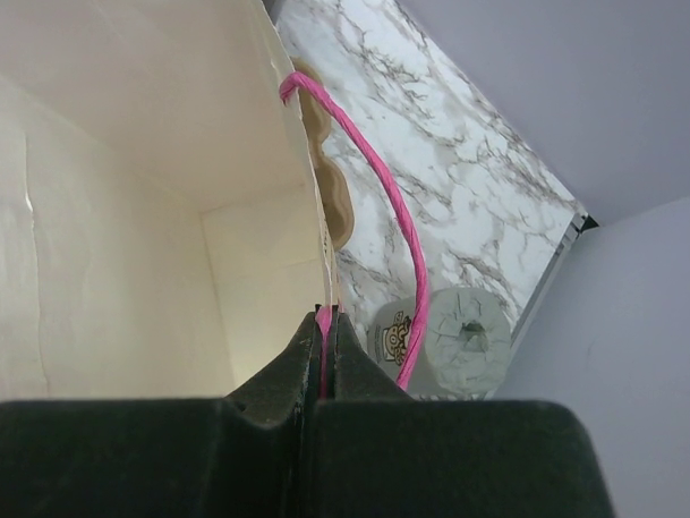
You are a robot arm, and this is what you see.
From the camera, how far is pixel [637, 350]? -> Depth: 475 millimetres.
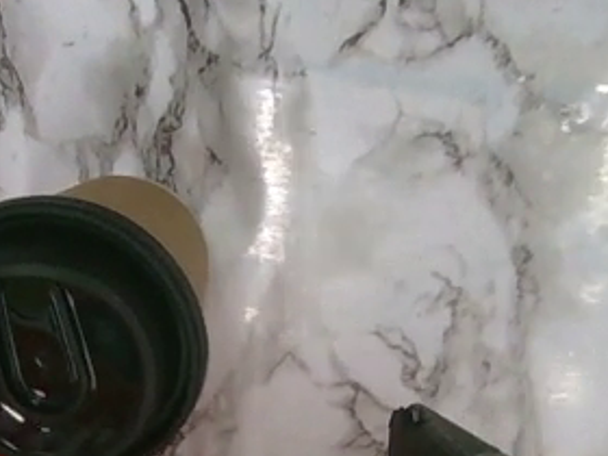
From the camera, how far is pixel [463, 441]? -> Depth: 124 millimetres.
